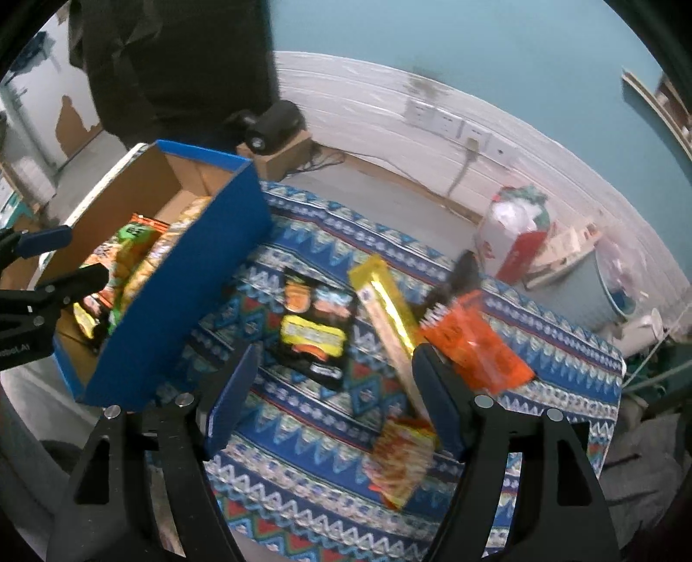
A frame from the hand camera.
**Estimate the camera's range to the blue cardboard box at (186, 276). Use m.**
0.228 meters or so.

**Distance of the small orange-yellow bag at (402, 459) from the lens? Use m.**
Close to 0.193 meters.

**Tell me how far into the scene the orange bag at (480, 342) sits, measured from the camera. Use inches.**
Close to 8.6 inches.

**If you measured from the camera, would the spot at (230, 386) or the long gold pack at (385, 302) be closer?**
Looks like the spot at (230, 386).

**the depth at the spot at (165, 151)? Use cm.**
It's roughly 31.3 centimeters from the lens.

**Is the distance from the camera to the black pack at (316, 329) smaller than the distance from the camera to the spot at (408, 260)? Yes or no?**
Yes.

